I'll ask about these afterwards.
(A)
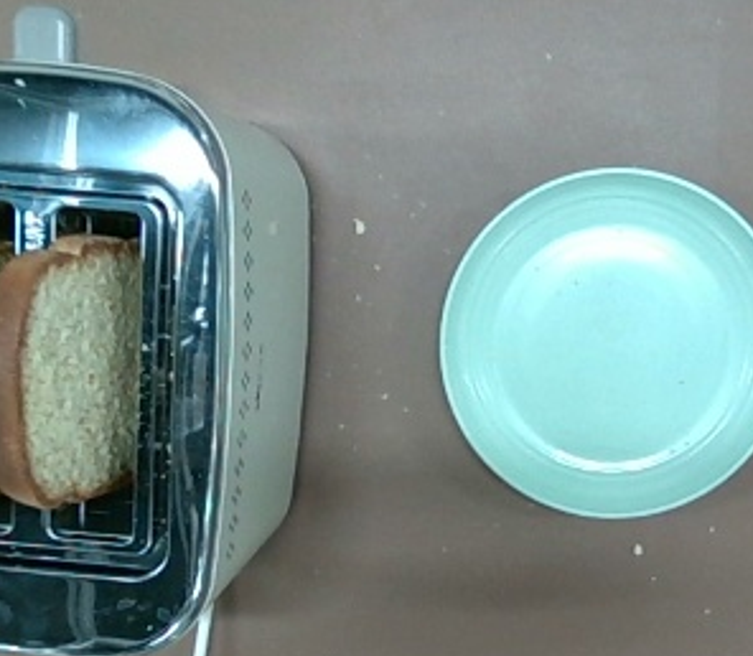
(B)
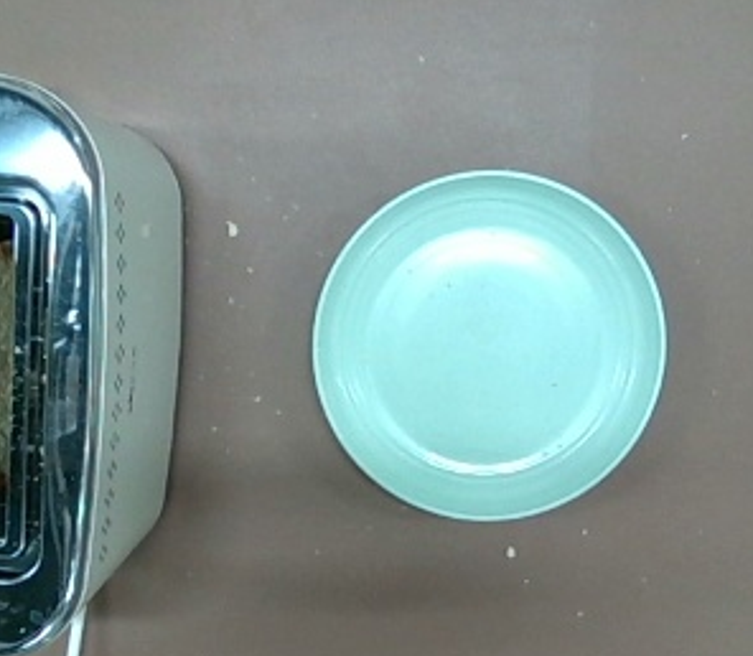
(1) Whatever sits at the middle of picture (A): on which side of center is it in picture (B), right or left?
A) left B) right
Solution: A) left
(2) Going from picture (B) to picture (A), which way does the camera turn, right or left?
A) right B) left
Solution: B) left
